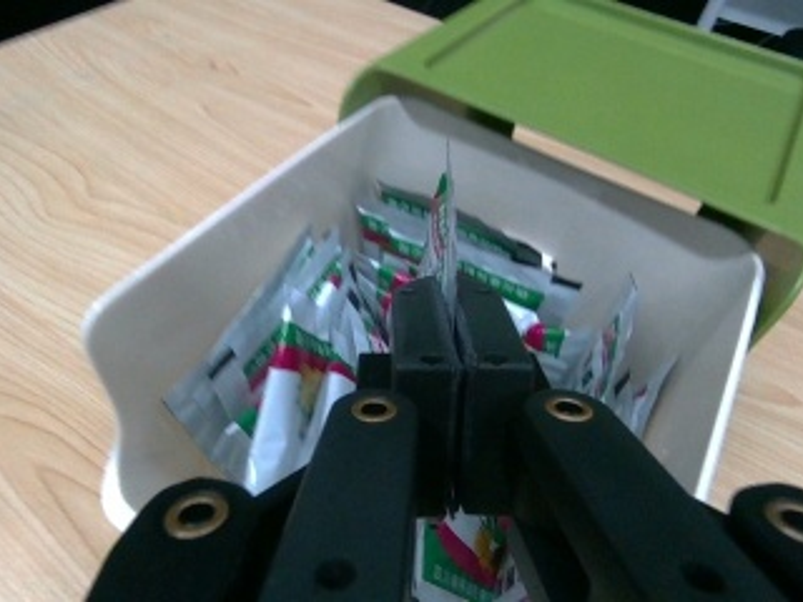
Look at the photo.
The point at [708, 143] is 12.5 cm above the table.
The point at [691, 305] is 9.5 cm above the table.
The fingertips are 12.8 cm off the table.
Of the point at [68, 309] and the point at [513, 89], the point at [513, 89] is higher.
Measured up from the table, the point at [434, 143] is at 10.7 cm.
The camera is 21.8 cm above the table.
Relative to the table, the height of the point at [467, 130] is 11.5 cm.
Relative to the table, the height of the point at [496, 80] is 12.4 cm.
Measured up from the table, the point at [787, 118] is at 12.3 cm.
